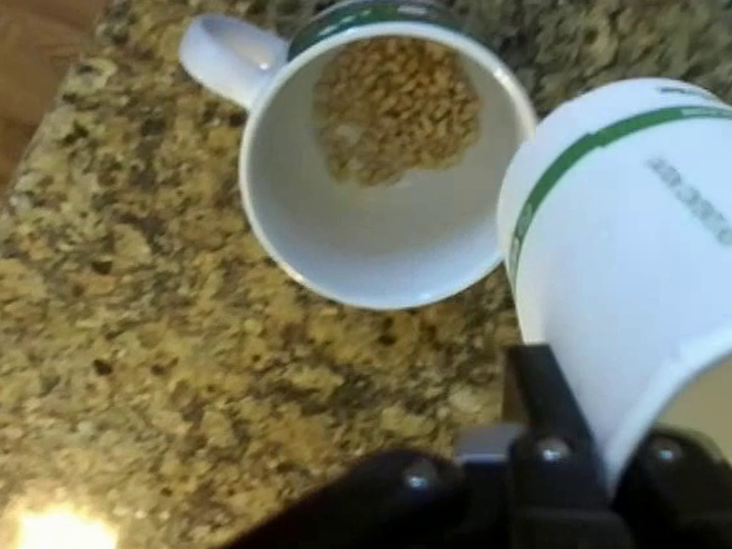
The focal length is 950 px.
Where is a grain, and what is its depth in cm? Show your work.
Position in the image: (396, 98)
Opposite edges: (315, 128), (471, 85)
Apparent span = sqrt((471 - 315)^2 + (128 - 85)^2) = 162 px
Actual span: about 7.5 cm
Distance from the camera = focal length * actual span / apparent span = 950 * 7.5 / 162 = 44.0 cm
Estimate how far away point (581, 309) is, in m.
0.156
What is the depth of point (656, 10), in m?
0.431
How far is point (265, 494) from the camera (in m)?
0.587
